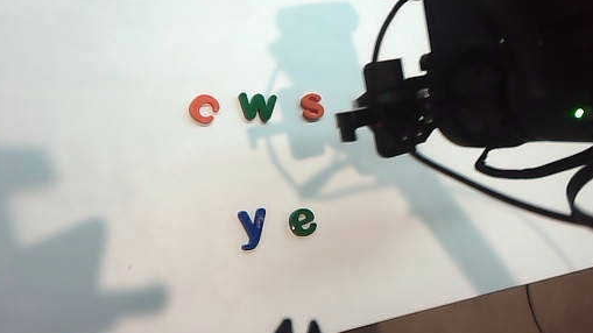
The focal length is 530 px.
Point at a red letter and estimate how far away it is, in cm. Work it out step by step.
Position in the image: (202, 100)
Edges: (197, 120), (210, 95)
Size in pixels = sqrt((210 - 197)^2 + (120 - 95)^2) = 28 px
True size: about 2.3 cm
Depth = focal length * true size / size in pixels = 530 * 2.3 / 28 = 43.5 cm
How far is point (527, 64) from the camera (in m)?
0.235
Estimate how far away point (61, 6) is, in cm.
41.2
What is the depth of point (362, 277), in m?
0.471
